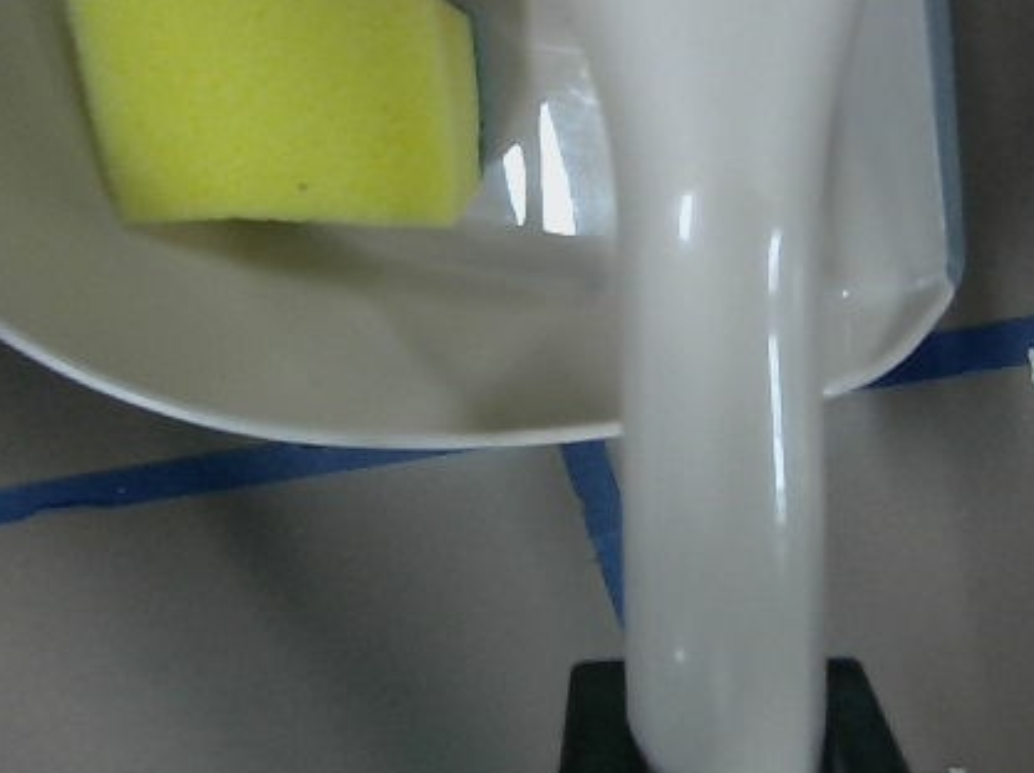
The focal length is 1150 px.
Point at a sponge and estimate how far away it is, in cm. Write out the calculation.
Pixel: (269, 78)
Edge pixels: (74, 27), (470, 32)
Apparent size = √((470 - 74)² + (32 - 27)²) = 396 px
Physical size ≈ 6.2 cm
Depth = focal length · physical size / apparent size = 1150 · 6.2 / 396 = 18.0 cm
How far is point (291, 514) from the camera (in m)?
0.262
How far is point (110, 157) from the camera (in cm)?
19.1
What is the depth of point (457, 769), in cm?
28.6
